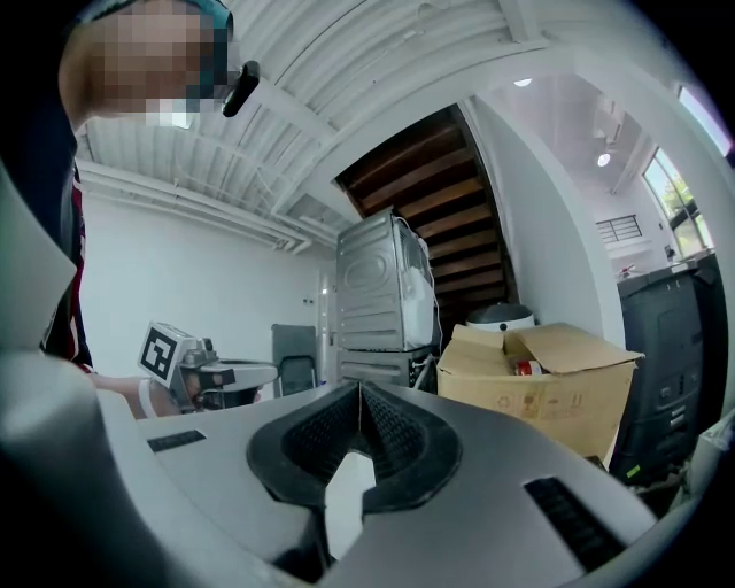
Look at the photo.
1. Could you tell me how far apart the surface at <472, 226> and the surface at <443, 277> really are? Round it.
74 cm
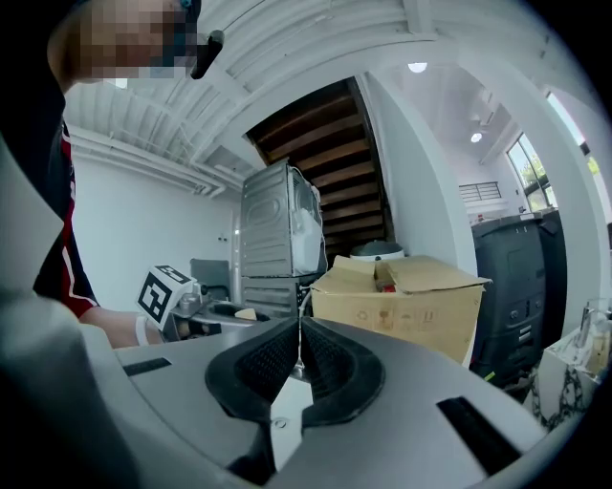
2. Could you tell me how far apart the surface at <321, 254> and the surface at <342, 223> really are? Round it.
134 cm
